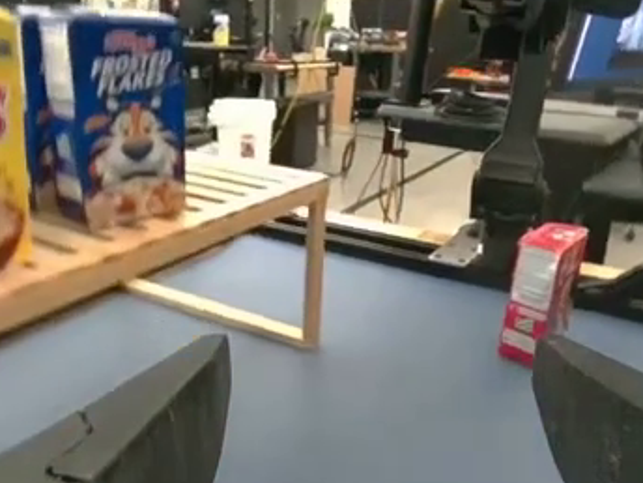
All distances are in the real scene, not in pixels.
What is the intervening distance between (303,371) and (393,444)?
0.398 ft

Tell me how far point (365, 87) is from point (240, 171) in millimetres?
5089

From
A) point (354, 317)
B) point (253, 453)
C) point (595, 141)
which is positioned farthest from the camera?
point (595, 141)

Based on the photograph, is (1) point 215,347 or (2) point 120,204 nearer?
(1) point 215,347

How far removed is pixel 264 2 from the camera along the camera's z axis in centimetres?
500.9

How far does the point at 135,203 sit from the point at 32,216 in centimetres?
6.4

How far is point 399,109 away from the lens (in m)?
1.27

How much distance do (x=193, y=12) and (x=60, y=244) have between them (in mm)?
4381

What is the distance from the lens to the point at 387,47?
531.6 cm

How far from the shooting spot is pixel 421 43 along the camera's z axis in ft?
4.14

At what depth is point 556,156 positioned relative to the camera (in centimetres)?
107.4

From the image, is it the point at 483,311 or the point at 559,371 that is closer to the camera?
the point at 559,371

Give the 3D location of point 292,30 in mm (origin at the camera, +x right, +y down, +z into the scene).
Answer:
(-248, -1790, 5200)

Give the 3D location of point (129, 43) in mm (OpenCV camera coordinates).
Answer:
(-110, -113, 352)

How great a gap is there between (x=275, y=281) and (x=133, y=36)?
0.42m

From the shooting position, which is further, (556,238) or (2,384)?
(556,238)

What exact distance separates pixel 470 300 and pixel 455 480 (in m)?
0.32

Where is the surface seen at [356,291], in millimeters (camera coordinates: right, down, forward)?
(41, 59, 718)

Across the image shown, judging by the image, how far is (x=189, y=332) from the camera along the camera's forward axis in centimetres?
60.3

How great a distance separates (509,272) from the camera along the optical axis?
0.74 m

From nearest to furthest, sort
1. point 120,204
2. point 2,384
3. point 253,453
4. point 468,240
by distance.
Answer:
point 120,204 → point 253,453 → point 2,384 → point 468,240

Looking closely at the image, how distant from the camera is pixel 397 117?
4.108ft

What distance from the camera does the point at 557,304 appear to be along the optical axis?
1.833 feet
